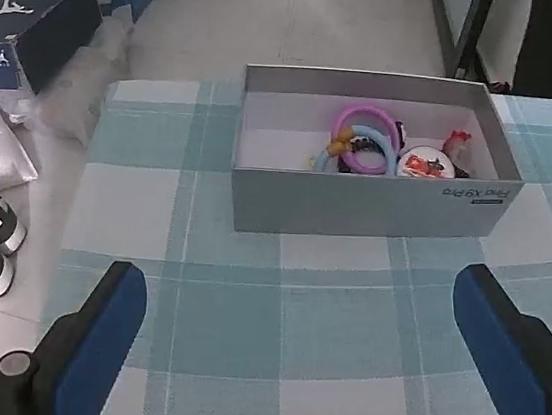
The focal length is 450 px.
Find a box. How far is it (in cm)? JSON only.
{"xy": [291, 109], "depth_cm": 33.5}
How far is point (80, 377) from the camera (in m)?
0.070
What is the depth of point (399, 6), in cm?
141.6
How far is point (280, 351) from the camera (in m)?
0.237
